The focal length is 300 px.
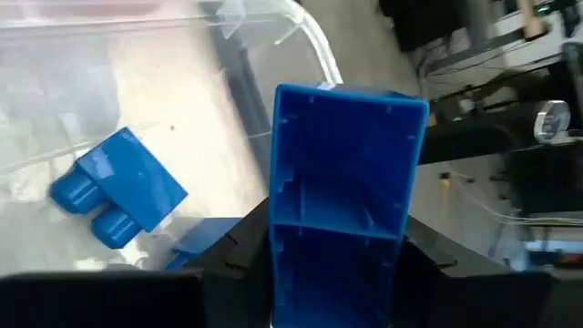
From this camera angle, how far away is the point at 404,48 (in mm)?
2221

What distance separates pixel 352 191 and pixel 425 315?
0.036 meters

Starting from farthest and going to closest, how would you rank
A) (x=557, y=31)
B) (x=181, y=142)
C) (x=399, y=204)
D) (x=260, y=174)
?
(x=557, y=31), (x=260, y=174), (x=181, y=142), (x=399, y=204)

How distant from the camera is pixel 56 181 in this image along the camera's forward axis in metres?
0.197

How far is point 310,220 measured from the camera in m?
0.073

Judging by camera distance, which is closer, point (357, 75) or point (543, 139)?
point (543, 139)

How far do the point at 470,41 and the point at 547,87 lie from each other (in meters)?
0.604

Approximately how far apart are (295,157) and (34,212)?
197mm

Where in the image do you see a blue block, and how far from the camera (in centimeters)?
(344, 164), 8.8 centimeters

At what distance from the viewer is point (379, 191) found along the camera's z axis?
79mm

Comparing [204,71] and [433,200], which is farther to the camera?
[433,200]

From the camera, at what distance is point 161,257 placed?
0.232 metres

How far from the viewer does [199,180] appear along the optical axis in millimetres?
264

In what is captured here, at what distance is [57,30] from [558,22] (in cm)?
272.5

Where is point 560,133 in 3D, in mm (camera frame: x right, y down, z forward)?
(786, -91, 846)

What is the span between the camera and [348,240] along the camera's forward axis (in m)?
0.072

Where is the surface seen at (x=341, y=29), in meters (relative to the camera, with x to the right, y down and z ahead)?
(0.305, -0.793, 1.725)

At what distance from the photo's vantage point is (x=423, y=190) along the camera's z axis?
80.54 inches
